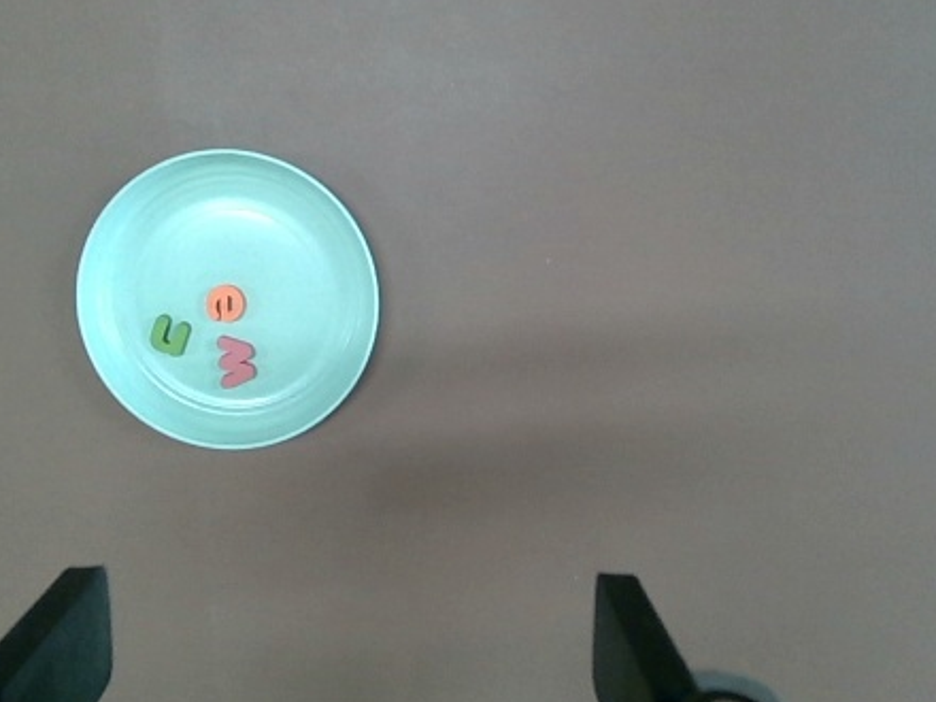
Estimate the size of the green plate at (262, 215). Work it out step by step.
Real size ~ 20.0 cm
Edge pixels: (77, 299), (379, 299)
Size in pixels = 379 - 77 = 302 px
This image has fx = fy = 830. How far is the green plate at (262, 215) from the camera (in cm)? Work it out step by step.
Distance = focal length * real size / size in pixels = 830 * 20.0 / 302 = 55.0 cm
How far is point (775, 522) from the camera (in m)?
0.57
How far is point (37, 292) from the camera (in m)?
0.57
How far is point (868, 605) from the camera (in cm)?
56.9
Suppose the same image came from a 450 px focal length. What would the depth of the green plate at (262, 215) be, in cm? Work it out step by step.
Distance = focal length * real size / size in pixels = 450 * 20.0 / 302 = 29.8 cm
